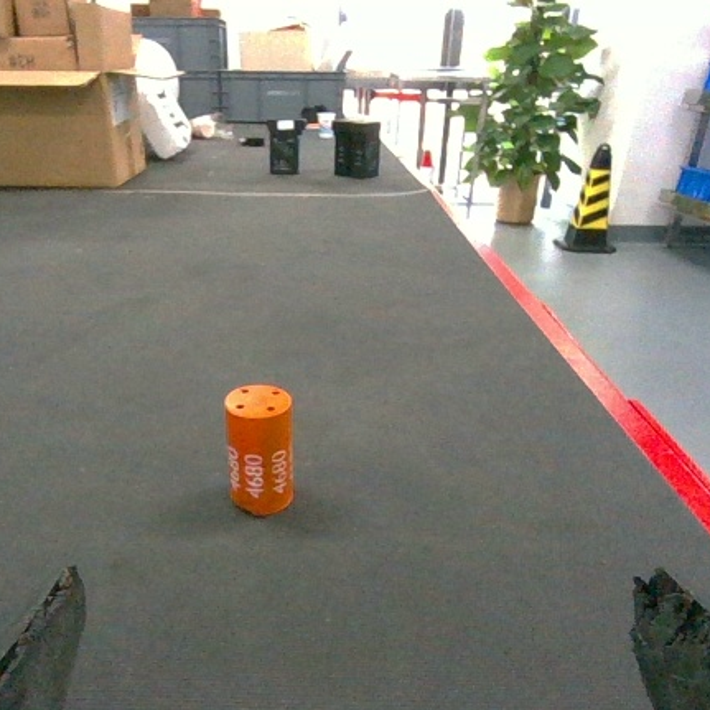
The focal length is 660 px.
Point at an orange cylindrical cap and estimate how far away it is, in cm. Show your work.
Location: (257, 407)
Opposite edges: (257, 384), (261, 514)
Span in the image = √((261 − 257)² + (514 − 384)²) = 130 px
True span ≈ 8.8 cm
Depth = focal length × true span ÷ span in the image = 660 × 8.8 ÷ 130 = 44.7 cm
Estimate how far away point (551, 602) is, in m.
0.380
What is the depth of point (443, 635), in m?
0.359
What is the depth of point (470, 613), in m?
0.374
